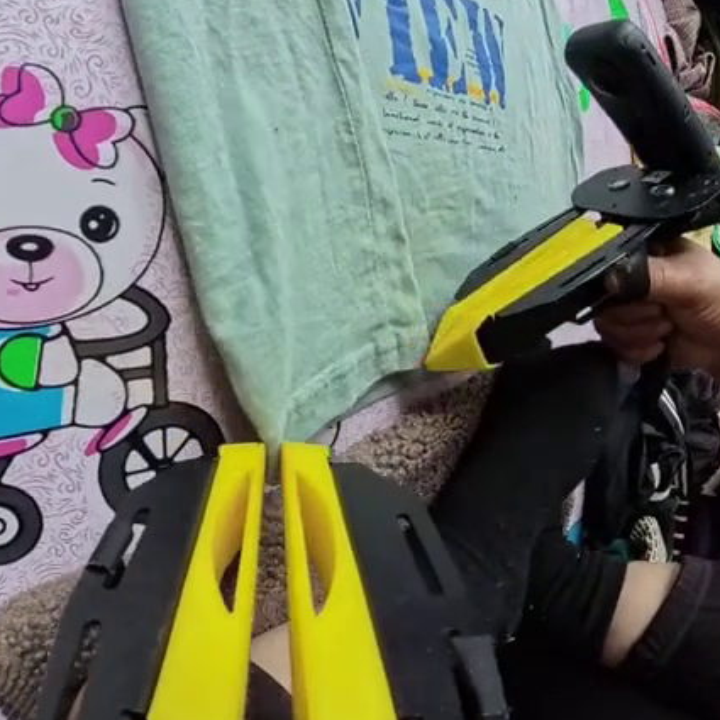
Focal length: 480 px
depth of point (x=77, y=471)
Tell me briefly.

Somewhere near 0.161 meters.

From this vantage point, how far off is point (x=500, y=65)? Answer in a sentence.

Its depth is about 0.334 meters.

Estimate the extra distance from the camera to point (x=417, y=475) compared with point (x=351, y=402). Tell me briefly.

by 0.042 meters

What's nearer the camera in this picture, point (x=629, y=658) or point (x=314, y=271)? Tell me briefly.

Should be point (x=314, y=271).

